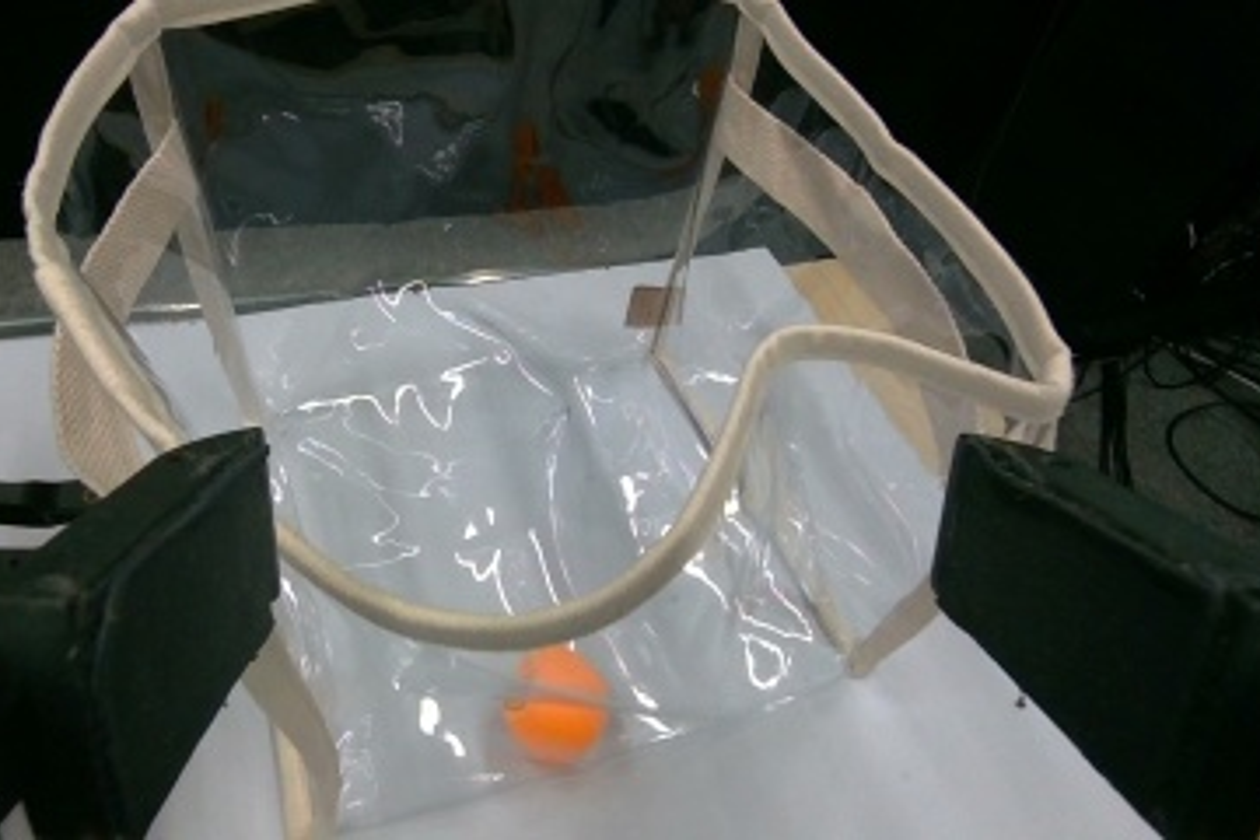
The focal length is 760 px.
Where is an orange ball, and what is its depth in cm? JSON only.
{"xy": [554, 715], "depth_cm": 30.6}
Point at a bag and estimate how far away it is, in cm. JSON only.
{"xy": [621, 344], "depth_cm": 44.1}
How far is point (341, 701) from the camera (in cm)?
30.4
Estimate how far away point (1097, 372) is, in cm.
143.9
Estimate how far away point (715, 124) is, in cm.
31.0
